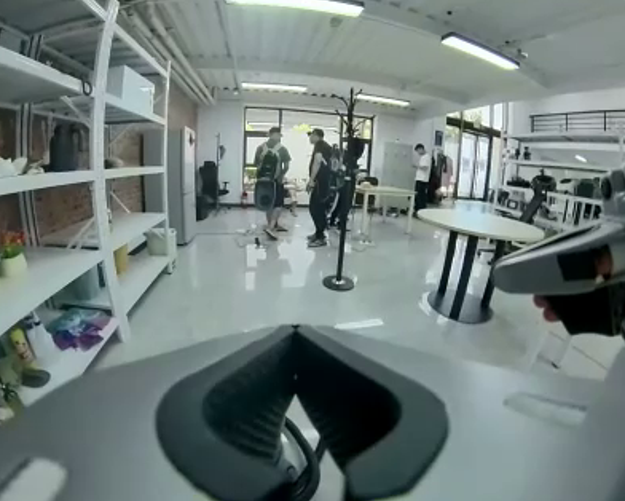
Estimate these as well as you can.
Question: the depth at point <133, 224>?
Answer: 152 centimetres

Question: ok so point <461, 331> and point <204, 144>, which one is further away from the camera in this shot
Answer: point <204, 144>

Question: How far away does point <308, 252> sit from the point where this was shot?
Answer: 299 centimetres

